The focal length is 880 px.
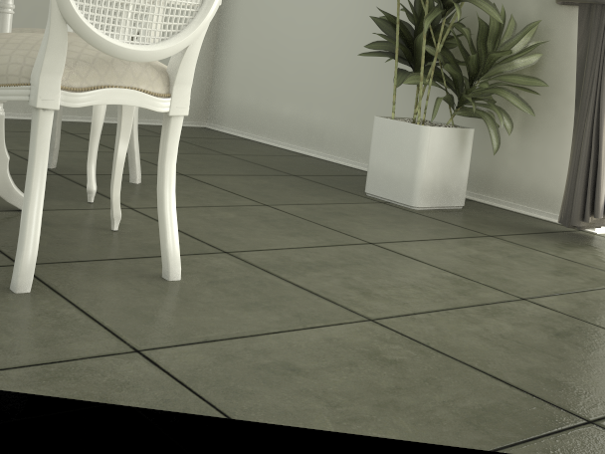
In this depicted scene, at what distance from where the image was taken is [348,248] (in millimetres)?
2837

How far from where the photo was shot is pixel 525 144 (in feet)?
13.0

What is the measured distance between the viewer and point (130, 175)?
349 centimetres

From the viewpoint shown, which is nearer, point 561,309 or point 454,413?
point 454,413

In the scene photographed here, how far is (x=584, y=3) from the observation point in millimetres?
3494

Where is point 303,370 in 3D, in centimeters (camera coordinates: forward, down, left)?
(175, 27, 0)

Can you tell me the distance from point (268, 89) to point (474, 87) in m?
2.04

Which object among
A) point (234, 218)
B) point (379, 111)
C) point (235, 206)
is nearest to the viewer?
point (234, 218)

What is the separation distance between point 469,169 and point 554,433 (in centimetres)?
270

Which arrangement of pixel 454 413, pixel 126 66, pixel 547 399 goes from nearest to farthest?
pixel 454 413 < pixel 547 399 < pixel 126 66

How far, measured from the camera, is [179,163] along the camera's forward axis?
164 inches

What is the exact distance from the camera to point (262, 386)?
164 centimetres

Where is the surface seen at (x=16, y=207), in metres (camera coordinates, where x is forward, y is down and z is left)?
(2.81, -0.06, 0.91)

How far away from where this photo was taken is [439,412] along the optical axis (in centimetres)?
163

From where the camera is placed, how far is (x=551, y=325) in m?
2.28

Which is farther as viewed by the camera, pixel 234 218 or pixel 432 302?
pixel 234 218

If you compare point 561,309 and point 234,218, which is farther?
point 234,218

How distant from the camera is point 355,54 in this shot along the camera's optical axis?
4.79 metres

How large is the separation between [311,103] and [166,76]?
3.01 metres

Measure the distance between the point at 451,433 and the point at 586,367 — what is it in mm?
568

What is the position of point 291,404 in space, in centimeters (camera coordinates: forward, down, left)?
(158, 30, 2)

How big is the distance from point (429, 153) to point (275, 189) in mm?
669

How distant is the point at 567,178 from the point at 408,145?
652 mm
